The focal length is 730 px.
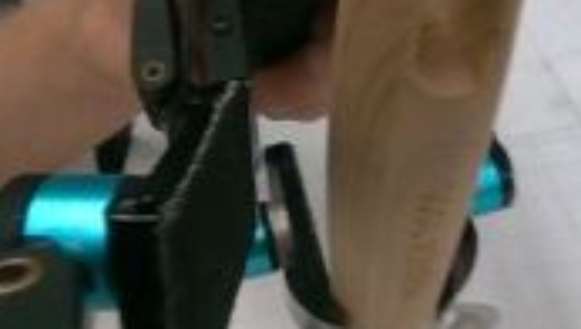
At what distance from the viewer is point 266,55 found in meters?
0.213

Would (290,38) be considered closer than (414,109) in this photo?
No

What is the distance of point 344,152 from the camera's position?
0.356 feet

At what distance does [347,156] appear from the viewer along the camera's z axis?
10.8 centimetres

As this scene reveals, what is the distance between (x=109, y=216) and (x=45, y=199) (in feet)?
0.041

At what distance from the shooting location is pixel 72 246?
0.076 m

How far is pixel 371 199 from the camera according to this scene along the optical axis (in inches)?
4.33

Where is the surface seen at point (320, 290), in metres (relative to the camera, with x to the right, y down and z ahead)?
(0.006, 0.023, 0.140)

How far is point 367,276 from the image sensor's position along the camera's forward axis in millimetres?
125

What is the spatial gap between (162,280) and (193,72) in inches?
4.20

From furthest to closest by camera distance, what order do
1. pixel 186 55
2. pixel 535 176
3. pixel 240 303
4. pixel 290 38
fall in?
pixel 535 176, pixel 240 303, pixel 290 38, pixel 186 55

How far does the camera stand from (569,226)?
32.1 centimetres

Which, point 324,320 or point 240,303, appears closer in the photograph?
point 324,320

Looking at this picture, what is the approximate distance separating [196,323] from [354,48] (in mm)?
40

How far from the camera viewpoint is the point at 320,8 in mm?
206

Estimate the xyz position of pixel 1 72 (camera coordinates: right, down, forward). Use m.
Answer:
(-0.129, -0.042, 0.341)

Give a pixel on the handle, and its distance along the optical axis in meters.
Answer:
[418, 85], 0.093 meters
